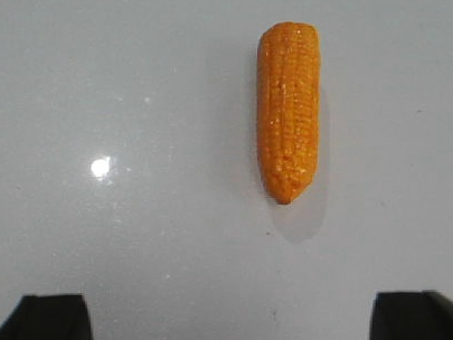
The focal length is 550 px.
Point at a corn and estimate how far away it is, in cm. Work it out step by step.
Location: (290, 55)
Opposite edges: (257, 113), (318, 113)
Apparent size = 318 − 257 = 61 px
True size ≈ 3.9 cm
Distance = focal length × true size ÷ apparent size = 550 × 3.9 ÷ 61 = 35.2 cm
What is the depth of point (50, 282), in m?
0.331
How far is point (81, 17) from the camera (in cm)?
43.8
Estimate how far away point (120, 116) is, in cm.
39.2
